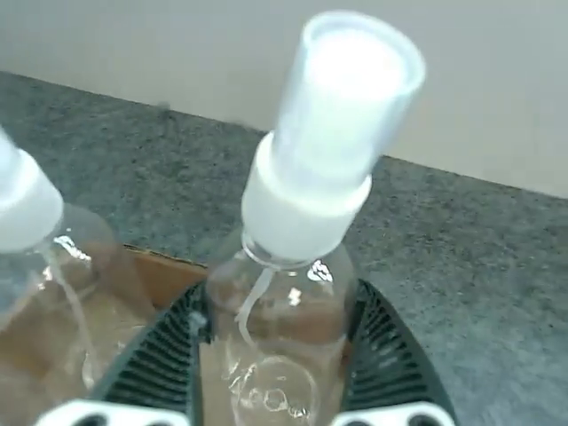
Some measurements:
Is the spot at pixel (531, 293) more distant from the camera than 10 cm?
yep
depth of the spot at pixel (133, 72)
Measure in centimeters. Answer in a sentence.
Along the camera's viewing axis, the spot at pixel (133, 72) is 31.7 cm out.
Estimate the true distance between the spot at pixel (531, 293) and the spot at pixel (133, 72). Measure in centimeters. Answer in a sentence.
Measured in 3D, the distance from the spot at pixel (531, 293) to the spot at pixel (133, 72) is 31.6 cm.
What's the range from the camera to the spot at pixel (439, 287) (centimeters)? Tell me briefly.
The depth of the spot at pixel (439, 287) is 22.2 cm.
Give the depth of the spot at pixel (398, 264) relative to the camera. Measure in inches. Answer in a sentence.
The spot at pixel (398, 264) appears at a camera distance of 9.1 in.
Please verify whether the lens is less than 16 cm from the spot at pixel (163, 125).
nope
